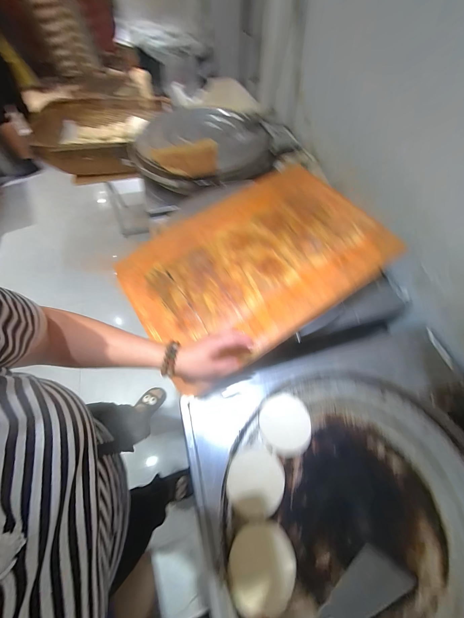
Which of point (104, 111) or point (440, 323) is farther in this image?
point (104, 111)

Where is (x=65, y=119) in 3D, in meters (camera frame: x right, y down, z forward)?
(-1.064, -1.208, 1.433)

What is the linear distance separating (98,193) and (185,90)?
107.1 centimetres

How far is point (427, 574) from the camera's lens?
0.392 metres

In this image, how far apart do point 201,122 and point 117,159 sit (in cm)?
55.2

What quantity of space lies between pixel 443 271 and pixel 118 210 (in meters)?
2.124

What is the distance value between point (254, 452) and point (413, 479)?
330 mm

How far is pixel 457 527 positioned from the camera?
1.448ft

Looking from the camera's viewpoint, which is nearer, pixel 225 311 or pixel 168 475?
pixel 225 311

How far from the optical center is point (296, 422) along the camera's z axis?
501 millimetres

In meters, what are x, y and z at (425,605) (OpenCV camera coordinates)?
(0.329, 0.504, 0.382)

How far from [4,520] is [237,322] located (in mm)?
436

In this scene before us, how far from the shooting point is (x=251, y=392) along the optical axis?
56.8cm

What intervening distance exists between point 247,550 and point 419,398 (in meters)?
0.482

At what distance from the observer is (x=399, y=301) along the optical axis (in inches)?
28.41

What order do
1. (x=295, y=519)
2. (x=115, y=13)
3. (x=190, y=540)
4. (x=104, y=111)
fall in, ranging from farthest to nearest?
(x=115, y=13)
(x=104, y=111)
(x=190, y=540)
(x=295, y=519)

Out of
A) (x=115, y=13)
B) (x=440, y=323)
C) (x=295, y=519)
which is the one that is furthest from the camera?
(x=115, y=13)

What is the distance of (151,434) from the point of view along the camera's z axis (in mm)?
1140

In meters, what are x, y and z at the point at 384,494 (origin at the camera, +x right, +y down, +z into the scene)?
(0.300, 0.364, 0.442)

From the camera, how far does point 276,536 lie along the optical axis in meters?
0.411

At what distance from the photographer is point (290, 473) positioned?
1.503ft

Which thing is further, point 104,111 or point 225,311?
point 104,111

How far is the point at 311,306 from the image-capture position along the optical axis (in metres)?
0.547
